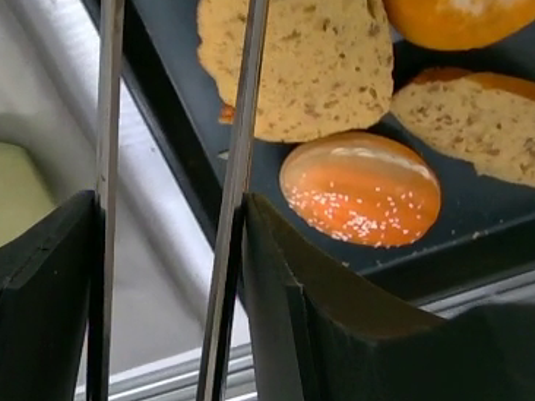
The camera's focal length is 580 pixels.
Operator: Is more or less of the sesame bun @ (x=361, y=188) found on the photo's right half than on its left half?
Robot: more
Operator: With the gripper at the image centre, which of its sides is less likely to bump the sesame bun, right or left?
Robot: left
